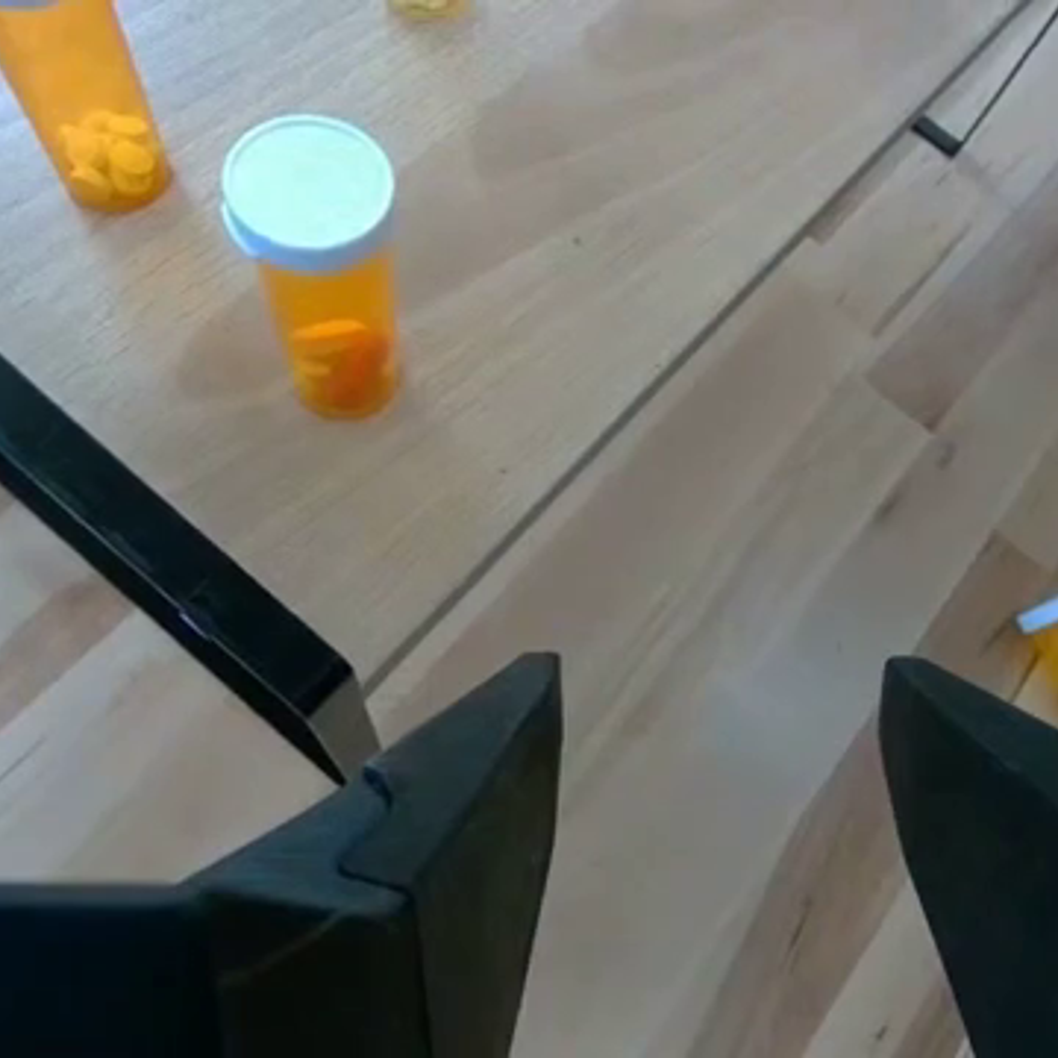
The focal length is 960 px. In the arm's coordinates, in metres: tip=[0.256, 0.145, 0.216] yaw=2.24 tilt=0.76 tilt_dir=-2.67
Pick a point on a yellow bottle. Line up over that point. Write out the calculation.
Yellow bottle: at (69, 60)
Going straight down, the gripper lands at: (558, 854)
Gap right in the picture ≈ -0.112 m
Gap up in the picture ≈ 0.122 m
Picture right, in the arm's axes = (cos(yaw), sin(yaw)) = (cos(2.24), sin(2.24)) = (-0.620, 0.784)
Picture up, in the arm's axes = (-sin(yaw), cos(yaw)) = (-0.784, -0.620)
Move = gap right * picture right + gap up * picture up = -0.112 * (-0.620, 0.784) + 0.122 * (-0.784, -0.620) = (-0.026, -0.163) m
New position = tip + move = (0.256, 0.145) + (-0.026, -0.163) = (0.230, -0.018) m
Length of the move = sqrt((-0.026)^2 + (-0.163)^2) = 0.165 m
Lined up before moving (within 0.02 m)? 0.165 >= 0.02, so no
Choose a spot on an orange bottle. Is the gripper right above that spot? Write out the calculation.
Orange bottle: at (304, 171)
Going straight down, the gripper lands at: (558, 854)
Gap right in the picture ≈ -0.063 m
Gap up in the picture ≈ 0.086 m
Picture right, in the arm's axes = (cos(yaw), sin(yaw)) = (cos(2.24), sin(2.24)) = (-0.620, 0.784)
Picture up, in the arm's axes = (-sin(yaw), cos(yaw)) = (-0.784, -0.620)
Move = gap right * picture right + gap up * picture up = -0.063 * (-0.620, 0.784) + 0.086 * (-0.784, -0.620) = (-0.028, -0.103) m
New position = tip + move = (0.256, 0.145) + (-0.028, -0.103) = (0.228, 0.042) m
Length of the move = sqrt((-0.028)^2 + (-0.103)^2) = 0.107 m
Lined up (within 0.02 m)? 0.107 >= 0.02, so no
